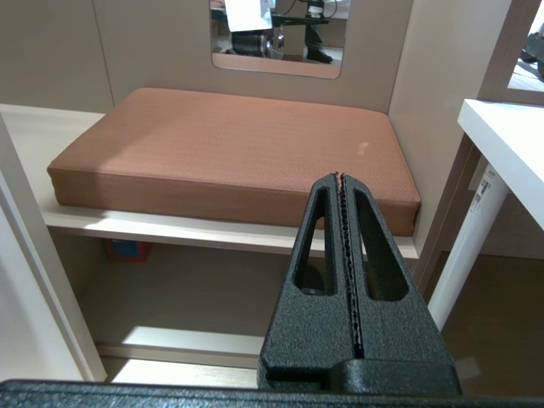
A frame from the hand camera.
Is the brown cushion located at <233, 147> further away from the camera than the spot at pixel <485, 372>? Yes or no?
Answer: No
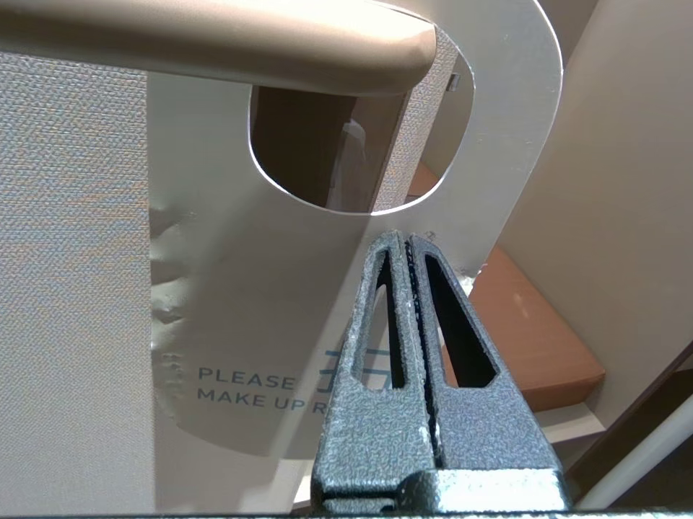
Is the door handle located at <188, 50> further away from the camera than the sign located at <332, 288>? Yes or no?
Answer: No
